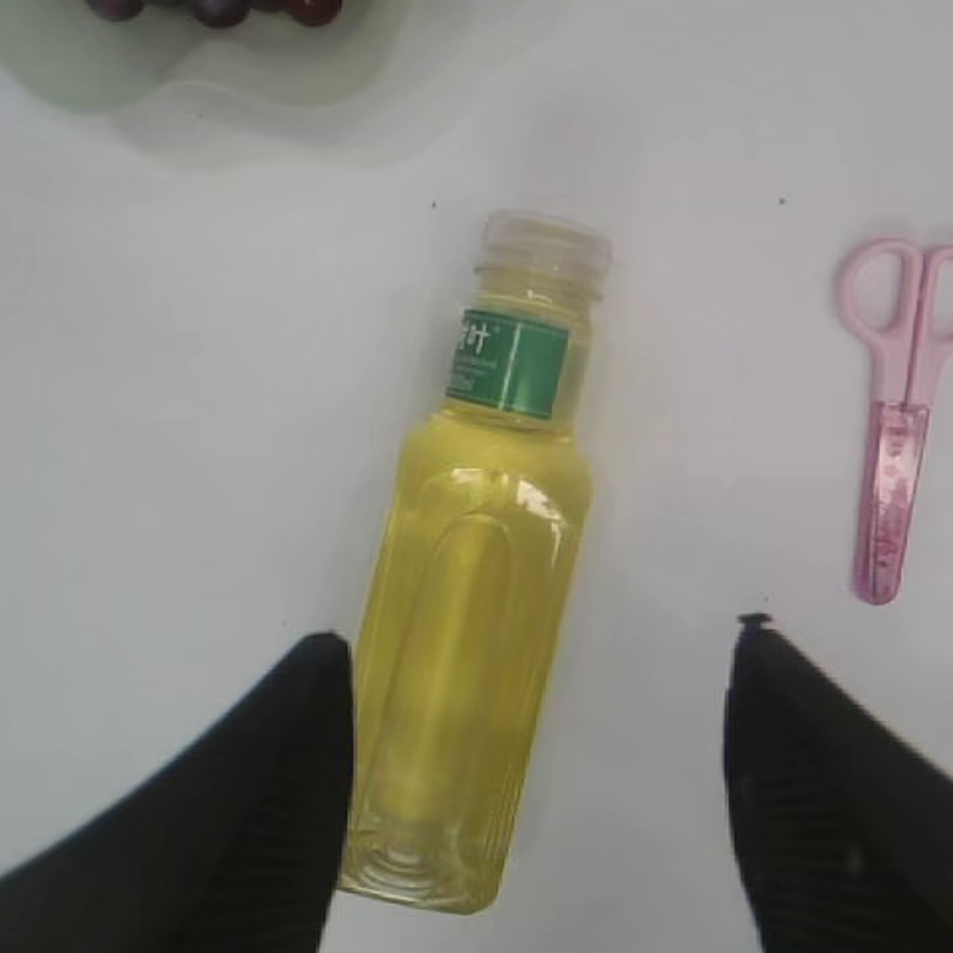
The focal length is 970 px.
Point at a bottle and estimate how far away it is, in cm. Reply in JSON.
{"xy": [491, 505], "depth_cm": 27.8}
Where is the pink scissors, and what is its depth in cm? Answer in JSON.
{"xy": [910, 356], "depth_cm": 33.3}
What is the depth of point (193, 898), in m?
0.068
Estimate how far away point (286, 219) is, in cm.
32.5
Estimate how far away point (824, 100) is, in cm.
32.7
